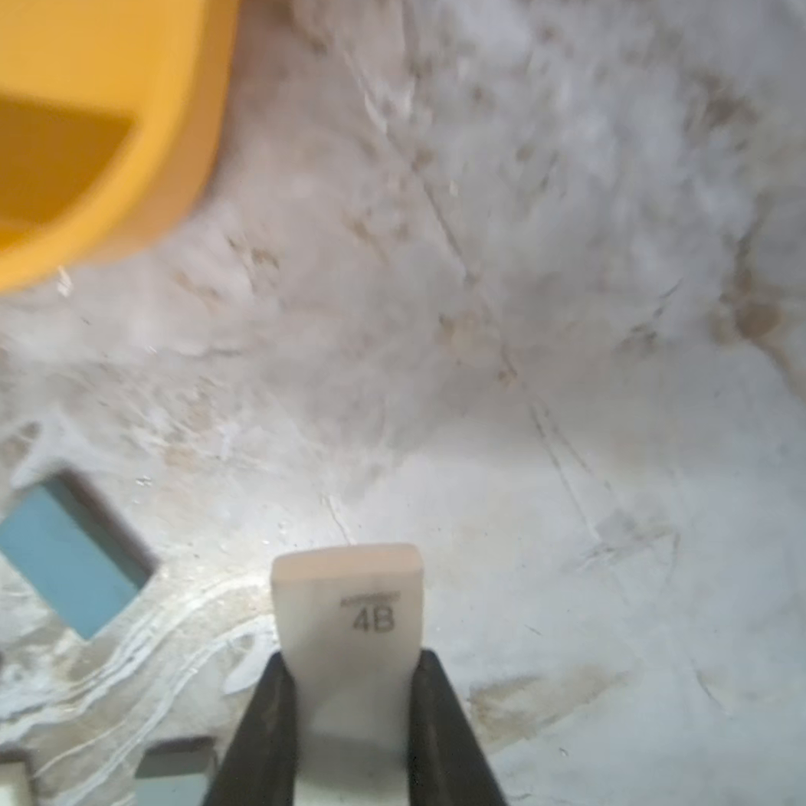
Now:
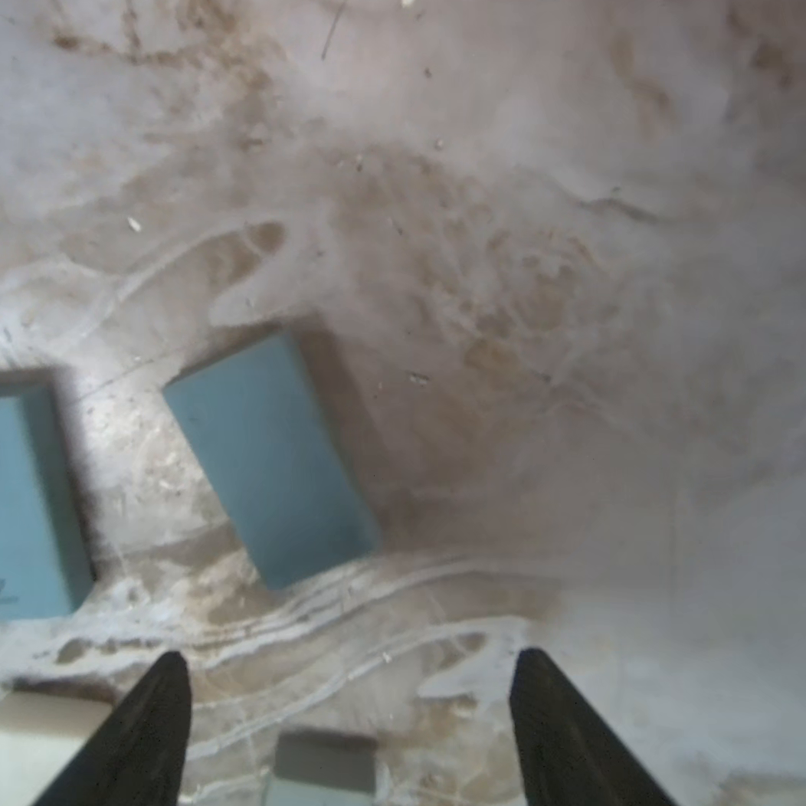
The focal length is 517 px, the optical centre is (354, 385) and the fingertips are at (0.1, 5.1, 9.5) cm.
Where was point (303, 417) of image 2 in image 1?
[68, 526]
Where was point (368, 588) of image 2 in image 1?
[164, 624]
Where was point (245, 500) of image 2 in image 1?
[51, 587]
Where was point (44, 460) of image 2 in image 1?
out of view
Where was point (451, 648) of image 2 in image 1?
[234, 650]
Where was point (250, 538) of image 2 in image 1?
[62, 610]
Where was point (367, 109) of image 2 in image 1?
[62, 349]
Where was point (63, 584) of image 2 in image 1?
out of view
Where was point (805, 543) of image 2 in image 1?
[429, 506]
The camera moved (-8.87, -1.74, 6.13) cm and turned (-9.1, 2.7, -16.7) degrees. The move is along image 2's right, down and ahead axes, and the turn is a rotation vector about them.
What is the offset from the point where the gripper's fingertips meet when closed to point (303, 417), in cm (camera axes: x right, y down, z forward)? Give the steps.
In image 1: (68, 526)
Lens distortion: small
Corrected for the turn = (68, 526) rotated by (9.1, -2.7, 16.7) degrees = (24, 353)
Shift in x = 24 - 303 = -279 px
Pixels from centre = 24 - 354 = -330 px
Depth = (focal length * move right - pixels from centre * move ahead) / shift = (517 * (-8.87) - (-330) * 6.13) / (-279) = (-4585.79 - (-2022.9)) / (-279) = -2562.89 / (-279) = 9.2 cm
Right of the camera = (x - centre x) * depth / focal length = (303 - 354) * 9.2 / 517 = -0.9 cm
Down from the camera = (y - centre y) * depth / focal length = (417 - 385) * 9.2 / 517 = 0.6 cm
Offset = (right, down, depth) - fingertips = (-0.9, 0.6, 9.2) - (0.1, 5.1, 9.5) = (-1.0, -4.5, -0.3) cm
Would the fingertips close on that exact spot? no
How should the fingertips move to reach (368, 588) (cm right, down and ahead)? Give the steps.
In image 1: (164, 624)
Lens distortion: small
Corrected for the turn = (164, 624) rotated by (9.1, -2.7, 16.7) degrees = (99, 471)
Shift in x = 99 - 368 = -269 px
Pixels from centre = 99 - 354 = -255 px
Depth = (focal length * move right - pixels from centre * move ahead) / shift = (517 * (-8.87) - (-255) * 6.13) / (-269) = (-4585.79 - (-1563.15)) / (-269) = -3022.64 / (-269) = 11.2 cm
Right of the camera: about 0.3 cm
Down from the camera: about 4.1 cm
Offset = (right, down, depth) - fingertips = (0.3, 4.1, 11.2) - (0.1, 5.1, 9.5) = (0.2, -1.0, 1.7) cm
Would the fingertips close on that exact spot? no
